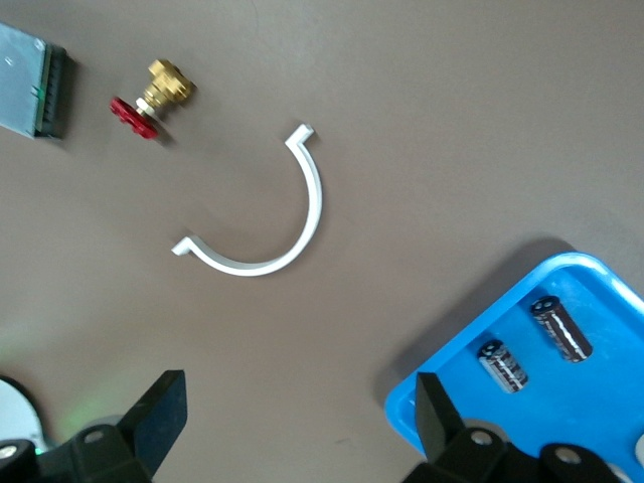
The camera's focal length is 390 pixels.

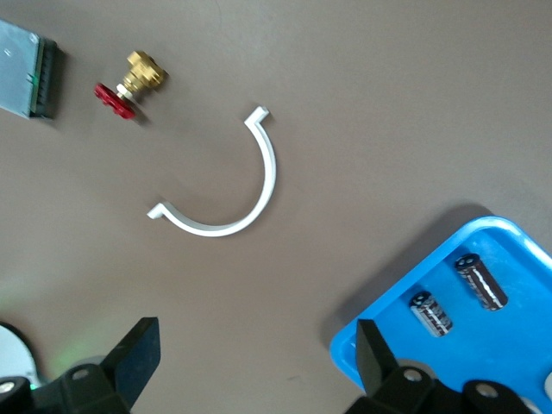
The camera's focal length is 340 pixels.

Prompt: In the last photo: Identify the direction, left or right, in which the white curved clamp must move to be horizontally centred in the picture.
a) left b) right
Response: b

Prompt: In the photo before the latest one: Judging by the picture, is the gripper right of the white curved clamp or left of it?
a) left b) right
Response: b

